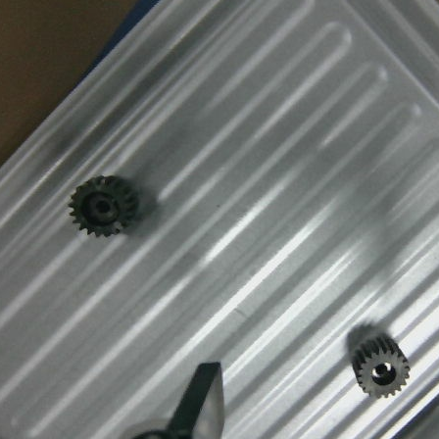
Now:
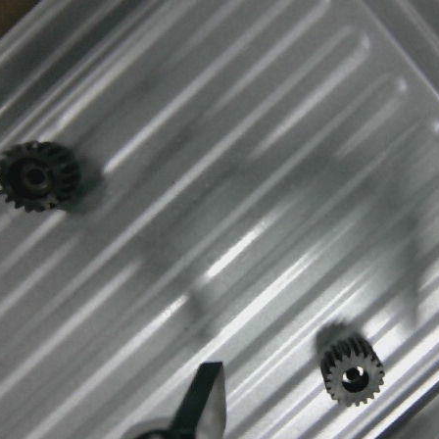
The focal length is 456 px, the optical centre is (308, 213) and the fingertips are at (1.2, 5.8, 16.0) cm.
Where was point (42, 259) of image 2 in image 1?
[108, 276]
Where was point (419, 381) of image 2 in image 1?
out of view
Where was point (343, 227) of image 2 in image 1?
[368, 239]
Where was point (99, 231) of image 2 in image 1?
[156, 251]
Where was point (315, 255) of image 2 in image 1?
[343, 264]
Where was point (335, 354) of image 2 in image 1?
[365, 352]
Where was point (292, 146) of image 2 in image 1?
[321, 170]
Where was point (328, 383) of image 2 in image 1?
[360, 378]
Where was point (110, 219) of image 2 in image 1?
[164, 239]
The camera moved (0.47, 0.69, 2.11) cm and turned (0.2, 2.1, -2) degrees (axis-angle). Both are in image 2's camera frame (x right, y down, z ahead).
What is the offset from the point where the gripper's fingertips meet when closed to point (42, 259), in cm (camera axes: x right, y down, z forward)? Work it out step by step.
Match in image 1: (108, 276)
Lens distortion: small
Without the rotation = (108, 276) rotated by (-0.2, -2.1, 2) degrees = (85, 271)
Shift in x = 85 - 42 = 43 px
Pixels from centre = 85 - 308 = -223 px
Depth = (focal length · move right - pixels from centre · move ahead) / shift = (456 · 0.47 - (-223) · 2.11) / 43 = (214.32 - (-470.53)) / 43 = 684.85 / 43 = 15.9 cm
Right of the camera = (x - centre x) · depth / focal length = (42 - 308) · 15.9 / 456 = -9.3 cm
Down from the camera = (y - centre y) · depth / focal length = (259 - 213) · 15.9 / 456 = 1.6 cm
From the fingertips = (right, down, depth) - fingertips = (-9.3, 1.6, 15.9) - (1.2, 5.8, 16.0) = (-10.5, -4.2, -0.1) cm
Would the fingertips close on that exact spot? no
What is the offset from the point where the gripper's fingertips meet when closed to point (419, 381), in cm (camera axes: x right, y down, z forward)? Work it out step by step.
Match in image 1: out of view, so can't triangulate
Depth by eye ≈ 17.9 cm
Right of the camera = (x - centre x) · depth / focal length = (419 - 308) · 17.9 / 456 = 4.4 cm
Down from the camera = (y - centre y) · depth / focal length = (381 - 213) · 17.9 / 456 = 6.6 cm
From the fingertips = (right, down, depth) - fingertips = (4.4, 6.6, 17.9) - (1.2, 5.8, 16.0) = (3.2, 0.8, 1.9) cm
Would the fingertips close on that exact spot? no
